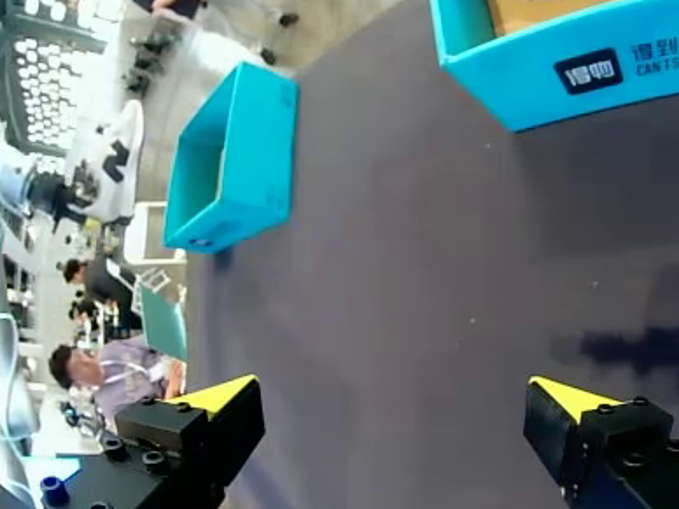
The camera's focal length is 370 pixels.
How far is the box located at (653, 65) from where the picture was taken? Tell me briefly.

Somewhere near 7.5 inches.

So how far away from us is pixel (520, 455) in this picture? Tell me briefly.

Roughly 11.7 inches.

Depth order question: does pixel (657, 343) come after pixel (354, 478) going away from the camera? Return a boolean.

False

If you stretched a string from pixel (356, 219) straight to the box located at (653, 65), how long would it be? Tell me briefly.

Roughly 16.4 inches.

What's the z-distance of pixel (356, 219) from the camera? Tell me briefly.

It's roughly 20.5 inches from the lens.

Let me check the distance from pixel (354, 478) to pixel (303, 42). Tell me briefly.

roughly 106.2 inches

